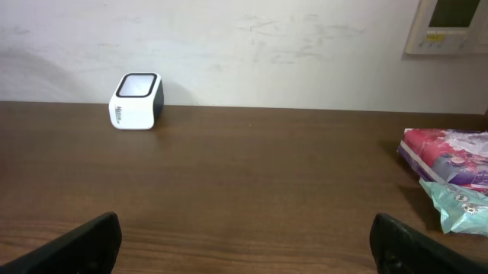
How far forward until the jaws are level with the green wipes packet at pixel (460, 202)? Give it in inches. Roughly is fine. 6
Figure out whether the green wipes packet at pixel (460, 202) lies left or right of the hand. right
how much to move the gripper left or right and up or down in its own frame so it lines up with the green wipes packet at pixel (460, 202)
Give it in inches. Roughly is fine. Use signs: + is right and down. 10, 5
